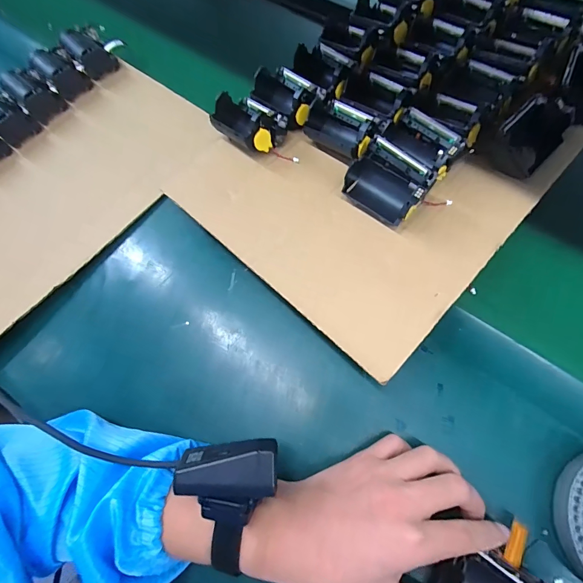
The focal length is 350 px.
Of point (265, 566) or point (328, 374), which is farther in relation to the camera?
point (328, 374)

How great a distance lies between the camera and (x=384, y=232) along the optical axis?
0.328 m

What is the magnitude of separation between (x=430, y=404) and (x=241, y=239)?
0.762 feet

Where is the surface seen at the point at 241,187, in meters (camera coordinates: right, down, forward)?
(-0.052, -0.108, 0.360)

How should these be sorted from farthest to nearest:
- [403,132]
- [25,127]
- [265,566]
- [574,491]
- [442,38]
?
[25,127], [442,38], [403,132], [574,491], [265,566]

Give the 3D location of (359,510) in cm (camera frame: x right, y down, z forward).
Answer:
(4.7, 15.2, 24.2)

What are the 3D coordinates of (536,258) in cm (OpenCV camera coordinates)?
(25.4, -3.4, 36.2)

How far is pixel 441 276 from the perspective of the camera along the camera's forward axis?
31.1 cm

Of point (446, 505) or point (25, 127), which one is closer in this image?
point (446, 505)

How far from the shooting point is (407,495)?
24.9cm

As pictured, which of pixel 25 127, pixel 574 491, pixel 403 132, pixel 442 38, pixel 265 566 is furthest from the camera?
pixel 25 127

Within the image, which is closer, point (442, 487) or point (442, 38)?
point (442, 487)

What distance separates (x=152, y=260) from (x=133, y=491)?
23.3 cm

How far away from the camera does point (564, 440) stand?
0.974 ft

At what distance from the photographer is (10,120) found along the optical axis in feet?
1.404

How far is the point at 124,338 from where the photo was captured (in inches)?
14.98

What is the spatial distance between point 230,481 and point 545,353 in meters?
0.319

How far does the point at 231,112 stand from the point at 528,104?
0.292m

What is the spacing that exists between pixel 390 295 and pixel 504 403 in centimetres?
14.3

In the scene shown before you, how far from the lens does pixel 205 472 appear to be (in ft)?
0.778

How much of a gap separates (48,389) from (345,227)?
34.6cm

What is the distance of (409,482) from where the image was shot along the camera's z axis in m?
0.257

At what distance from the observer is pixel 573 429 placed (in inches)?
11.72
